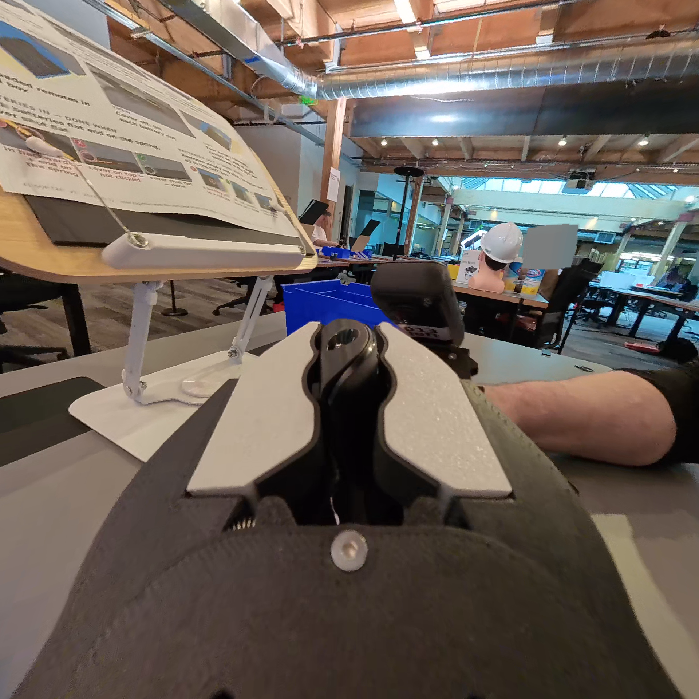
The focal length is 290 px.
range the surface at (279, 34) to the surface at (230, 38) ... 1.284 m
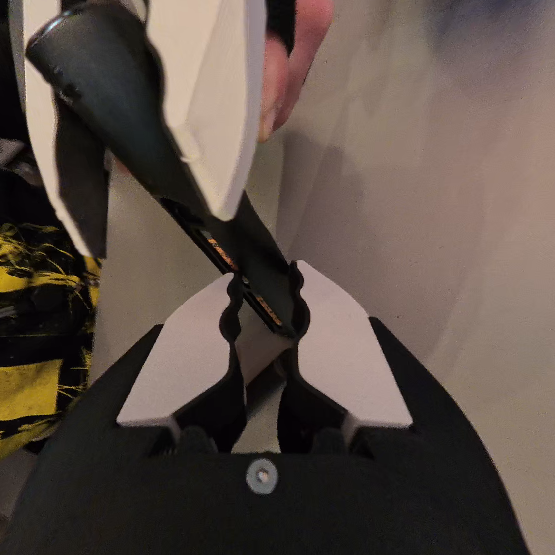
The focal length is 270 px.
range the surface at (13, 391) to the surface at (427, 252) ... 0.392 m
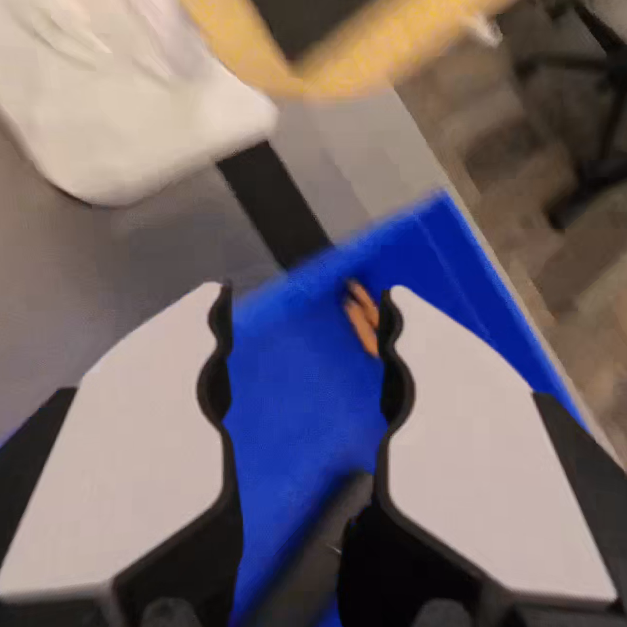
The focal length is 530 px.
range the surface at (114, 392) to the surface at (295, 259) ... 0.285 m
